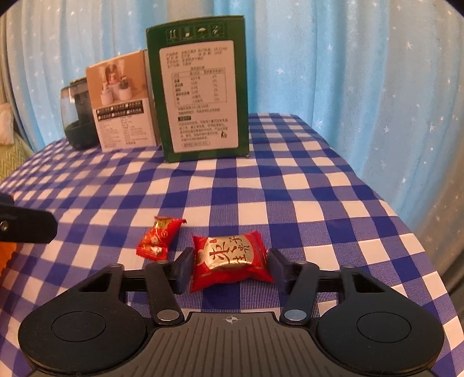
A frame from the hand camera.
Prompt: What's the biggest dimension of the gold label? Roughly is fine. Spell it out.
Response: Three centimetres.

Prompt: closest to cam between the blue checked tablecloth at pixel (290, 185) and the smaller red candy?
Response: The smaller red candy.

